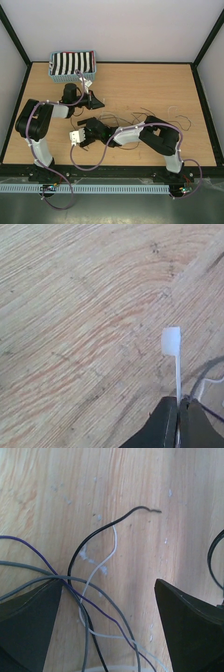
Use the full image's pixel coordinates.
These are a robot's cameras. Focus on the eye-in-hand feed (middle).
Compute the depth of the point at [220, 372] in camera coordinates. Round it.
About 28cm.
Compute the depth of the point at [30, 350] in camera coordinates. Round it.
About 21cm.
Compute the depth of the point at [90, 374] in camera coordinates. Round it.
About 22cm.
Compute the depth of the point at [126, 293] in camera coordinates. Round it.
About 26cm.
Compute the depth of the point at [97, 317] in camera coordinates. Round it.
About 24cm.
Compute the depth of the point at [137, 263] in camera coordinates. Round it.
About 27cm.
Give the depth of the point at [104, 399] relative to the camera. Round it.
About 22cm.
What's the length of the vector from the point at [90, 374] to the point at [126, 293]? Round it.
About 6cm.
